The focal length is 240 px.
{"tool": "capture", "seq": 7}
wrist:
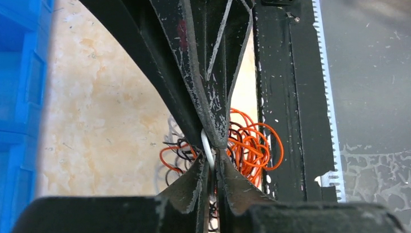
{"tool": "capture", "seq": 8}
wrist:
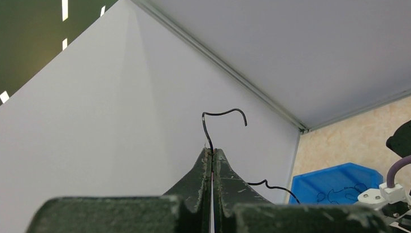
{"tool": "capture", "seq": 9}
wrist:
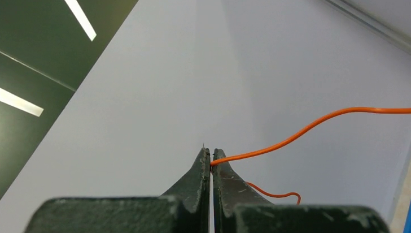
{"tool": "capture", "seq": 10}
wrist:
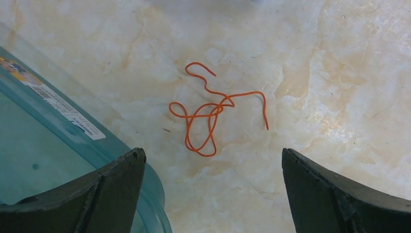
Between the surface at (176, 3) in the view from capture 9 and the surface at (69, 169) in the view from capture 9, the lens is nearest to the surface at (69, 169) in the view from capture 9.
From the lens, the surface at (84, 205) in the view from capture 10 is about 0.082 meters away.
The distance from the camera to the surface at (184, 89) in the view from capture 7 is 0.129 meters.
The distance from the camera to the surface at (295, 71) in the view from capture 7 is 0.421 meters.
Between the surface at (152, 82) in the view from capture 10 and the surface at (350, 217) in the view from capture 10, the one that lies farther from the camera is the surface at (152, 82) in the view from capture 10.
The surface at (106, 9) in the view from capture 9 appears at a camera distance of 1.052 meters.
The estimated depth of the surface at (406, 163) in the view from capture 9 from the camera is 0.717 meters.
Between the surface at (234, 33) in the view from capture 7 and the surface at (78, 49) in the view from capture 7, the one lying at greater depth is the surface at (78, 49) in the view from capture 7.
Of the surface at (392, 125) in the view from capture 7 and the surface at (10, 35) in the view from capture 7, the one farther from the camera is the surface at (392, 125) in the view from capture 7.
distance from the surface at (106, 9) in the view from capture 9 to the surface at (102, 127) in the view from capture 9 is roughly 0.647 meters
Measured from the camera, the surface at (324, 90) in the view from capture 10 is 0.223 meters away.
